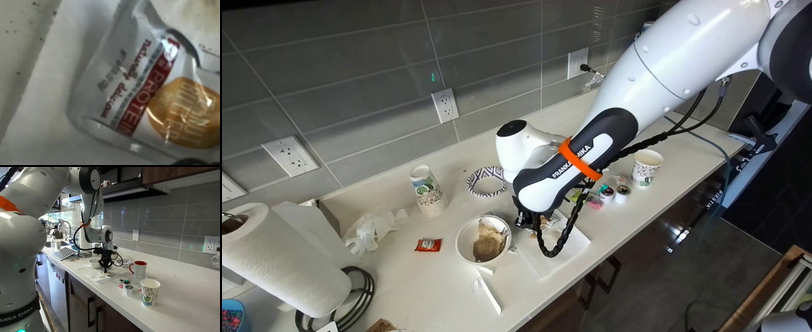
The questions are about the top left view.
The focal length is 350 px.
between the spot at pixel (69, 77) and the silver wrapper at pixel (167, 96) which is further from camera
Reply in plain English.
I'd go with the spot at pixel (69, 77).
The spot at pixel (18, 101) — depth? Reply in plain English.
It's about 18.3 centimeters away.
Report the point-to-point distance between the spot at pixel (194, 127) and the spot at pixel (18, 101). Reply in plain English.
It comes to 8.8 centimeters.
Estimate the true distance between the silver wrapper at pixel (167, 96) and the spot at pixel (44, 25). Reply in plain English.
It comes to 6.7 centimeters.
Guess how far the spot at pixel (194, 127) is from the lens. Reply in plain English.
14.7 centimeters or so.
